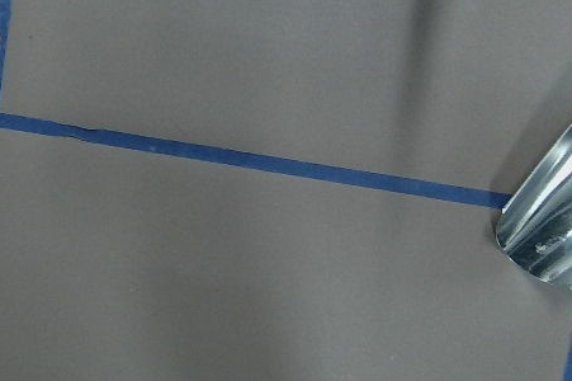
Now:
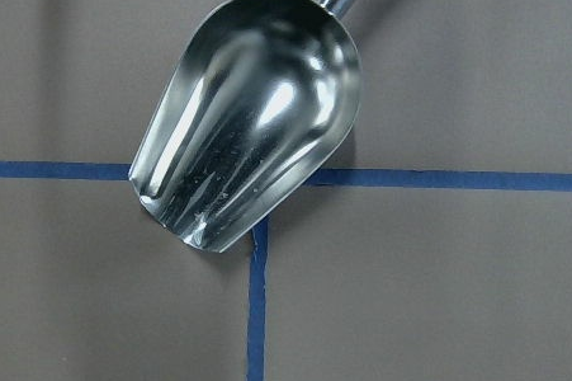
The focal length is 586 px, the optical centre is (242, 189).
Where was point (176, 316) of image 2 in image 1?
[502, 335]
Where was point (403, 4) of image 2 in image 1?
out of view
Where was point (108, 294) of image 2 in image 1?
[440, 306]
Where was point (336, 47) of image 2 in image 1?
out of view
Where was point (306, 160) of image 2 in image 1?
out of view
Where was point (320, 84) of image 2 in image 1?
out of view
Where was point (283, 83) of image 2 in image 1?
out of view
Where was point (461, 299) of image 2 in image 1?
out of view
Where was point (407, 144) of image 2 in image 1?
out of view
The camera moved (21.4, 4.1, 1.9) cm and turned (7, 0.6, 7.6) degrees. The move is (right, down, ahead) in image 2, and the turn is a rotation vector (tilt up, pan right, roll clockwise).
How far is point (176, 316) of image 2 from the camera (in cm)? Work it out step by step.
Match in image 1: (502, 335)
Lens distortion: small
Corrected for the turn = (502, 335) rotated by (-7, -0.6, -7.6) degrees = (526, 376)
Disparity in x = 526 − 176 = 350 px
Pixels from centre = 526 − 242 = 284 px
Depth = (focal length × move right − pixels from centre × move ahead) / disparity = (586 × 21.4 − 284 × 1.9) / 350 = (12540.4 − 539.6) / 350 = 12000.8 / 350 = 34.3 cm
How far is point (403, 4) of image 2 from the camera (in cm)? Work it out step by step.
Match in image 1: out of view, so can't triangulate
Depth by eye ≈ 34.3 cm
